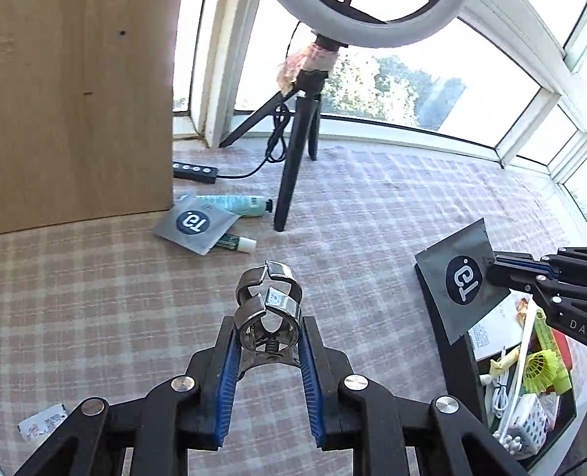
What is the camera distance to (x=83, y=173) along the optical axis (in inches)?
9.77

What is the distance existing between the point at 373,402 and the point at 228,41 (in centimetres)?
35.2

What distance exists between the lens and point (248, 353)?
10.6 cm

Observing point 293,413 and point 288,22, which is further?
point 288,22

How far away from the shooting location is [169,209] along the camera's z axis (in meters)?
0.320

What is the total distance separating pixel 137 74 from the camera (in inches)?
8.30

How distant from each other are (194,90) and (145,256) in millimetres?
226

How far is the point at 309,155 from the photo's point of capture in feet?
1.469

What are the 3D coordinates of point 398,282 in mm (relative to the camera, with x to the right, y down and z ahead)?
(135, 56, 367)

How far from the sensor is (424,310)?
0.355 meters

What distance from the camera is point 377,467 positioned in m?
0.047

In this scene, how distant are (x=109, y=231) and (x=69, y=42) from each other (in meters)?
0.202

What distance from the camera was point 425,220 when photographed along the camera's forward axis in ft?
1.511

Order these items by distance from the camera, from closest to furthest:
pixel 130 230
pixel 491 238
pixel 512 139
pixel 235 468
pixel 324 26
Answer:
pixel 235 468 < pixel 324 26 < pixel 130 230 < pixel 491 238 < pixel 512 139

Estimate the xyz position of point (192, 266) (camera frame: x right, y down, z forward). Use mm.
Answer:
(-102, 28, 293)

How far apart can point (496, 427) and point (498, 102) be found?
754mm

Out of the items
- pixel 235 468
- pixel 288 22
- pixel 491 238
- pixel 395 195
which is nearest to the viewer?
pixel 235 468

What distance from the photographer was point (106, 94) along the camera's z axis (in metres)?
0.209

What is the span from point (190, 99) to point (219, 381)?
39.2cm

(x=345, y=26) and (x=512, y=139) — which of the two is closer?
(x=345, y=26)

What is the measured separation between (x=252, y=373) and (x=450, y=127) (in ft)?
2.340

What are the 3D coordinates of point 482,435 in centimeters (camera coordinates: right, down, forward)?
(4.8, 4.7, 5.1)
